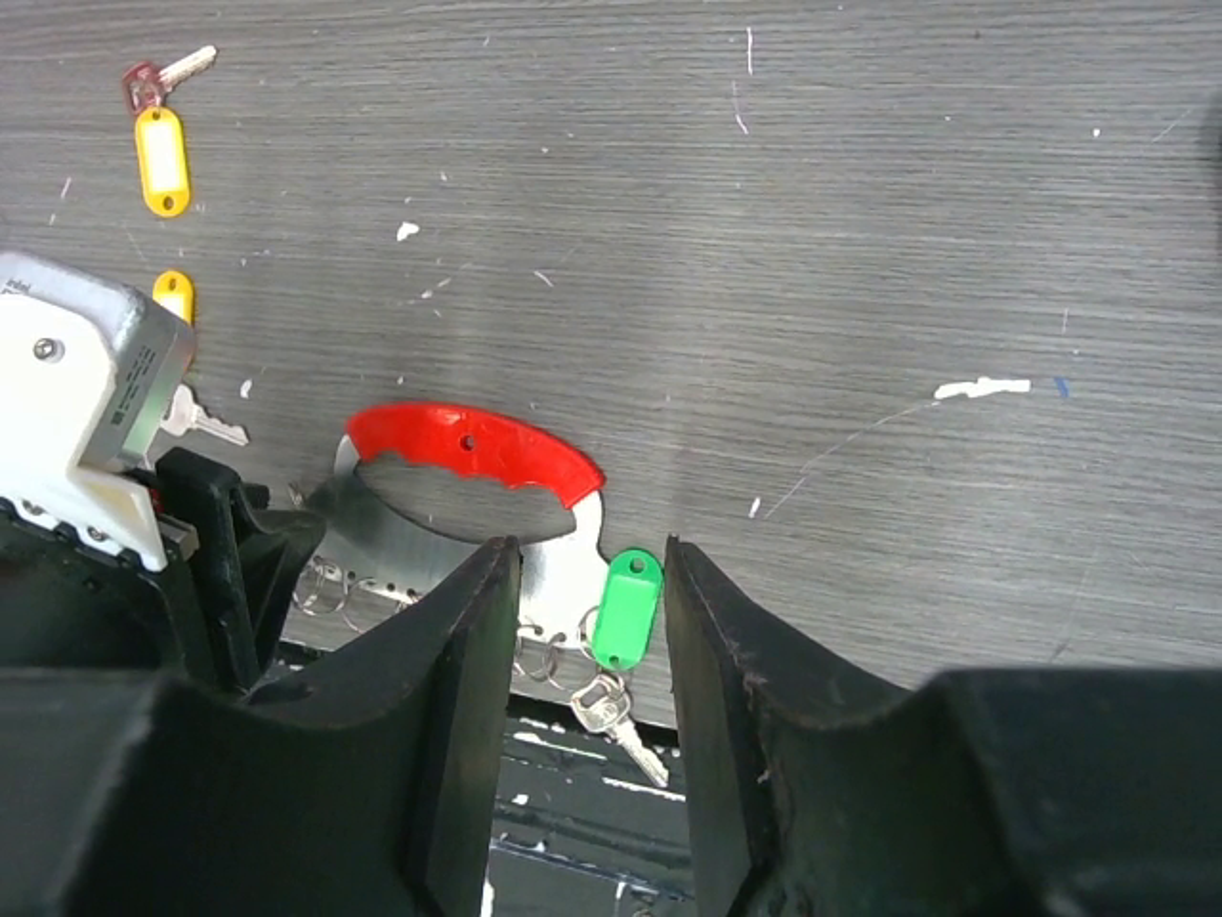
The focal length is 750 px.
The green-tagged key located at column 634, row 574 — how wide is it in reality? Something like 0.022 meters.
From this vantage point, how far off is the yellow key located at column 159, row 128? Estimated at 0.338 meters.
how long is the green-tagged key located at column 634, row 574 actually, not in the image It's 0.050 meters long.
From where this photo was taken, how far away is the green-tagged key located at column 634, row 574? About 0.302 meters.
